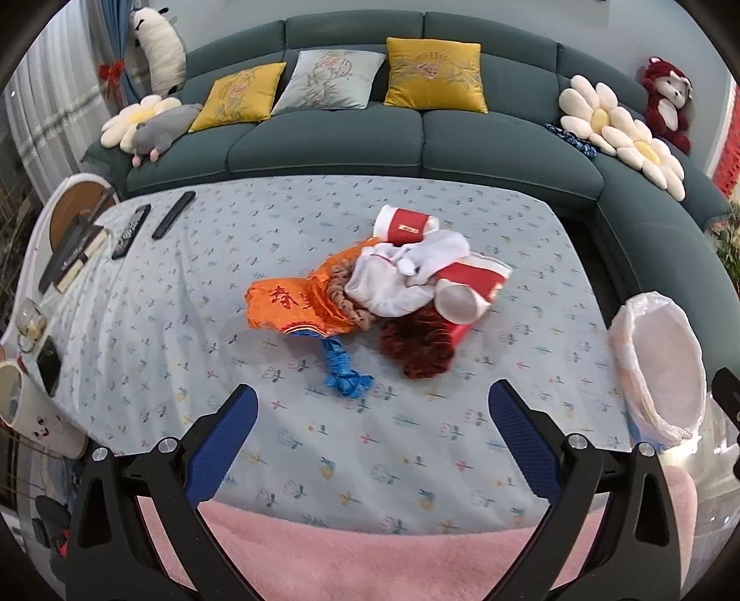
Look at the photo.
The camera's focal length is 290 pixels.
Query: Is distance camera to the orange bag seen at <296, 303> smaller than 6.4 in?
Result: no
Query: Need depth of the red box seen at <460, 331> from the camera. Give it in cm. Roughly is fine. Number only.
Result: 31
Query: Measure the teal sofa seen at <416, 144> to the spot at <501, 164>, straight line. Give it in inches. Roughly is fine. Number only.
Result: 11
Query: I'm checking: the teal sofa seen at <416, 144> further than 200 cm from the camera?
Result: no
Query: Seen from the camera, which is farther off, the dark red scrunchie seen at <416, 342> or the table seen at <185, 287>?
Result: table
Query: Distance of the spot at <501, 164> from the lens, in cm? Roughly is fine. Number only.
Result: 78
